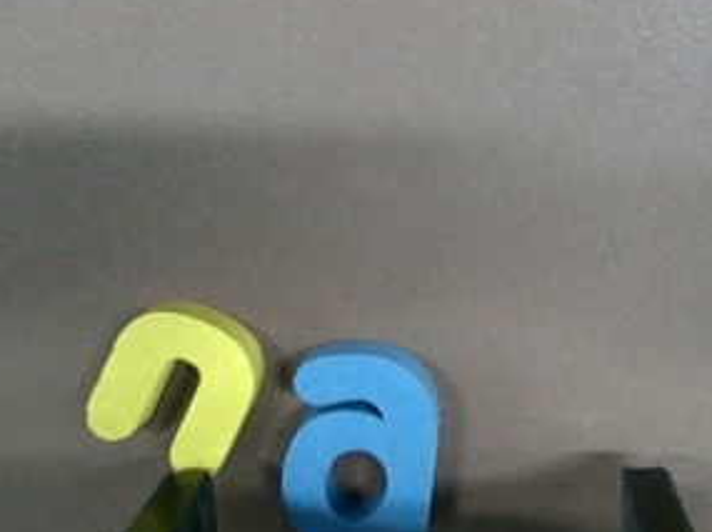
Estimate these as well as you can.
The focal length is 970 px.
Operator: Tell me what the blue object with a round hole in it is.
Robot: It is a blue letter shaped like a lowercase "a".
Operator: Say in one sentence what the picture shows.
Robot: The picture shows a yellow letter shape and a blue letter shape lying side by side on a plain grey-brown surface, with gripper tips at the bottom edge.
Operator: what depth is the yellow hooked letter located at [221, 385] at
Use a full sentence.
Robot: The camera is separated from the yellow hooked letter located at [221, 385] by 0.157 meters.
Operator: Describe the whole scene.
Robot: Two chunky letter shapes, one yellow and one blue, lie on a plain grey-brown surface. Dark gripper tips show at the bottom edge, and soft shadows fall across the surface.
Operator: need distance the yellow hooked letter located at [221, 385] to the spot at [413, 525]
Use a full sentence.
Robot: The segment joining the yellow hooked letter located at [221, 385] and the spot at [413, 525] has a length of 0.037 meters.
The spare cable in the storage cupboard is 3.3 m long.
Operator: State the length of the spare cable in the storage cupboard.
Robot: 3.3 m
